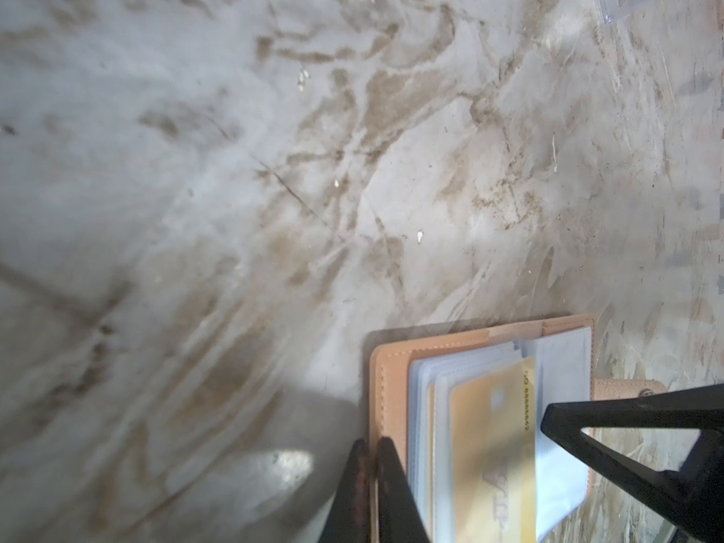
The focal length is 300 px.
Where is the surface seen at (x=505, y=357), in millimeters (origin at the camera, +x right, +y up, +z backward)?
(60, -34, -125)

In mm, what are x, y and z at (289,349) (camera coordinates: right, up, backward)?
(-20, -21, -86)

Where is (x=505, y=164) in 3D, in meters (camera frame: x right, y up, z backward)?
(0.067, 0.046, -0.142)

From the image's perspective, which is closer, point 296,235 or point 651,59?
point 296,235

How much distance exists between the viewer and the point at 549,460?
0.14 meters

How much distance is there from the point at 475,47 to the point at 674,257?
0.33 metres

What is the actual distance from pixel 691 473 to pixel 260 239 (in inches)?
7.66

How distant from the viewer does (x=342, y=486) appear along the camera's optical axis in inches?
2.86

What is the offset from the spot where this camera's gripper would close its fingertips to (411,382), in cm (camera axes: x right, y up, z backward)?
(1.4, 2.0, -1.0)

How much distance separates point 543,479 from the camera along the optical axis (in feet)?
0.46

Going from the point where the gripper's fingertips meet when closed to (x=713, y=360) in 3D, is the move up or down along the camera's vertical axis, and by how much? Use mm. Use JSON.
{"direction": "down", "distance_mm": 65}

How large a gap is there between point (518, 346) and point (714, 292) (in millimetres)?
506

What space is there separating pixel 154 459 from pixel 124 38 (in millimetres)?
86

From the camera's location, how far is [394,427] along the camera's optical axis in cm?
9.8

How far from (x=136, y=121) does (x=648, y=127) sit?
35.0cm

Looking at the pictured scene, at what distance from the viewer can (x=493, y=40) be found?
5.44 inches

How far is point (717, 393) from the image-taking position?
0.12 meters

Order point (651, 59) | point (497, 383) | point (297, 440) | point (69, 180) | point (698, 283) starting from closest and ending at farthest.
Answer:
point (69, 180) < point (297, 440) < point (497, 383) < point (651, 59) < point (698, 283)

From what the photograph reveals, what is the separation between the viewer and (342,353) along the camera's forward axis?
9.5cm

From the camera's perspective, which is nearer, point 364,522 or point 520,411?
point 364,522

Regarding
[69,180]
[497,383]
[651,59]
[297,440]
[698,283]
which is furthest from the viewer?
[698,283]

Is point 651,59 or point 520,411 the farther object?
point 651,59

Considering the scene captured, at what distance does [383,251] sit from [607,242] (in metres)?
0.19

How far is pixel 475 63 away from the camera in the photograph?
0.13 meters

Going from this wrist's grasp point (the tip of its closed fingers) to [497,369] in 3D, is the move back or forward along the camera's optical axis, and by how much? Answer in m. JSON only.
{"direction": "forward", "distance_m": 0.028}

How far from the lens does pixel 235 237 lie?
0.261 ft

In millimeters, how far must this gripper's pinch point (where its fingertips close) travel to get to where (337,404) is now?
19
